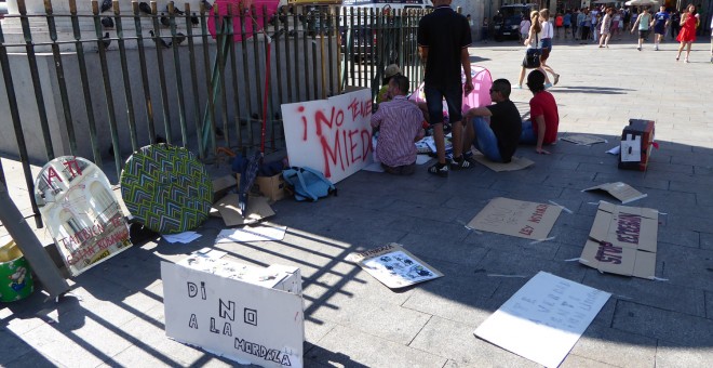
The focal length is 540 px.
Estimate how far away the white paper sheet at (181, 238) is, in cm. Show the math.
Edges: (164, 240), (202, 234)
Actual size ≈ 30.1 cm
Size in pixels = sqrt((202 - 164)^2 + (240 - 234)^2) = 38 px
Distance from the camera = focal length * actual size / size in pixels = 540 * 30.1 / 38 = 427.7 cm
